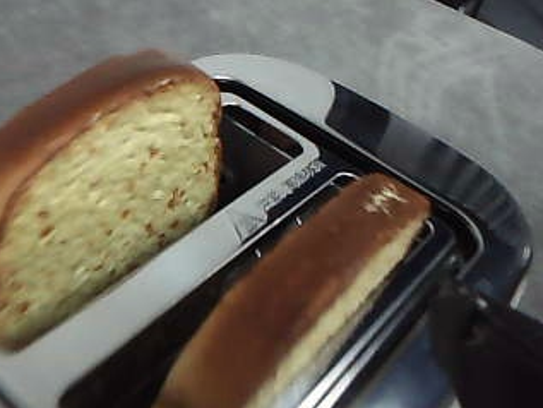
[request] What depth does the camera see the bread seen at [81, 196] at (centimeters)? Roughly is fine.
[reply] I'd estimate 21 cm.
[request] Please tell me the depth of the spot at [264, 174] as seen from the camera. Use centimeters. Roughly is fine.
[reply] It's about 29 cm away.
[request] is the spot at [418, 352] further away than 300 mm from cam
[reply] no
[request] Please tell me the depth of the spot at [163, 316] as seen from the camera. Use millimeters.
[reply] About 216 mm from the camera.
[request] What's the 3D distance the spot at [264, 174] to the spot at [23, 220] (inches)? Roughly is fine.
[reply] Just about 4 in.
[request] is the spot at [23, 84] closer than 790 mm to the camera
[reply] yes
